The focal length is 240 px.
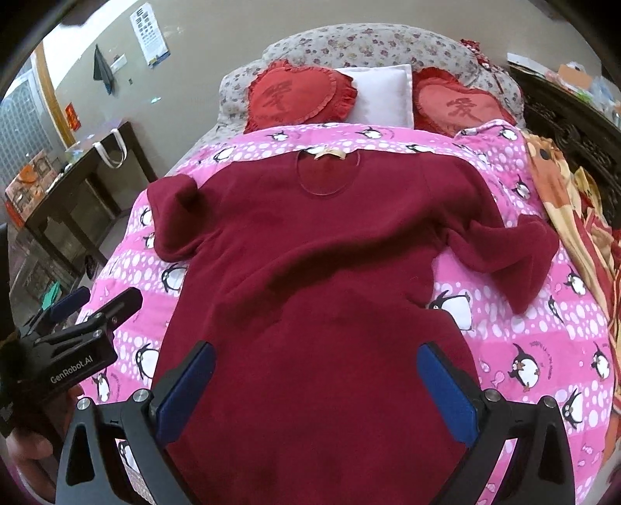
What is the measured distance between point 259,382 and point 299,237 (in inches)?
6.90

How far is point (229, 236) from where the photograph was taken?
0.33 metres

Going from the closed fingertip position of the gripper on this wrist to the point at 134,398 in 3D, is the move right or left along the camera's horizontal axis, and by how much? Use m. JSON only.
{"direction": "left", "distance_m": 0.064}

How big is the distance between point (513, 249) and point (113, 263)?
0.67m

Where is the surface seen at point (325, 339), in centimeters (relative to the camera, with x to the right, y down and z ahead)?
(1.3, 6.3, 23.2)

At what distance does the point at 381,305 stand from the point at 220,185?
0.31 m

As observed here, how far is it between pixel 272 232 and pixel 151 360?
24.4 centimetres

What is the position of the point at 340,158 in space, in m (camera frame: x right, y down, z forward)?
(0.043, -0.181, 0.337)

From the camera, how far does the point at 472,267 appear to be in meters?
0.22

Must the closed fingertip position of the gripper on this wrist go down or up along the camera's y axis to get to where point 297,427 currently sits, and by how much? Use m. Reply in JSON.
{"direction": "down", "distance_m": 0.104}

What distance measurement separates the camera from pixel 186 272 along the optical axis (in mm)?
333

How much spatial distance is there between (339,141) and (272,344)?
0.36 metres

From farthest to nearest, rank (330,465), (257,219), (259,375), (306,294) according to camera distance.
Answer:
1. (257,219)
2. (306,294)
3. (259,375)
4. (330,465)

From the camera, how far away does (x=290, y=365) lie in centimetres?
22.4

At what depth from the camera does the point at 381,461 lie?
0.517 ft

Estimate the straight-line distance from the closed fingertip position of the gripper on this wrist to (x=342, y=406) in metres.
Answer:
0.11

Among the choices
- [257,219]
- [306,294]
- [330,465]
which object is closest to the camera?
[330,465]

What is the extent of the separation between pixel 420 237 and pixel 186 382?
261 millimetres

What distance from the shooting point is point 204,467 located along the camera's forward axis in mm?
164

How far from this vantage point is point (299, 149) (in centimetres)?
39.5

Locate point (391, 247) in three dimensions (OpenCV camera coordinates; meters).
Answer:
(0.088, -0.031, 0.254)

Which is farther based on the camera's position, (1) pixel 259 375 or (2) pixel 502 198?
(2) pixel 502 198

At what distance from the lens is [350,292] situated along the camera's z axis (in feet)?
0.81

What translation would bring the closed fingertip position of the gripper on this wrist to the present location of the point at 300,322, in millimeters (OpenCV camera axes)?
(-14, 12, 118)

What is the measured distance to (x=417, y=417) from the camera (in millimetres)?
173

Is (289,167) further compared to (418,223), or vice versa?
(289,167)
